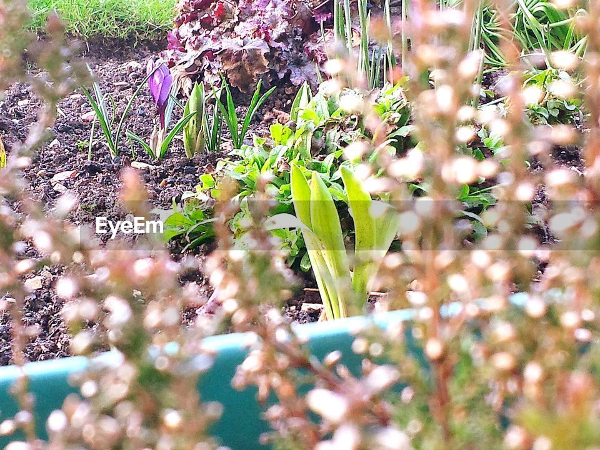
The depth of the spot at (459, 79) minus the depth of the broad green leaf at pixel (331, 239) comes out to -380 mm.
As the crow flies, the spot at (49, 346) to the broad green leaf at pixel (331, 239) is 308 mm.
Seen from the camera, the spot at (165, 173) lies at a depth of 1325 mm.
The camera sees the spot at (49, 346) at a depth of 1017 mm.
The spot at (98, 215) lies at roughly 1221 mm from the camera.
